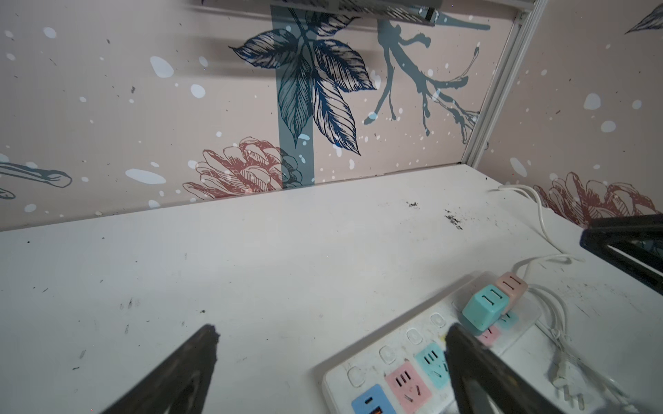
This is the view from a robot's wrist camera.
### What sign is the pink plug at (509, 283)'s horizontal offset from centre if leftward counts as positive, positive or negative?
Negative.

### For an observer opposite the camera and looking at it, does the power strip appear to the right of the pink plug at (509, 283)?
Yes.

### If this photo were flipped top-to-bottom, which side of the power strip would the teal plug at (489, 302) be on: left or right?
Right.

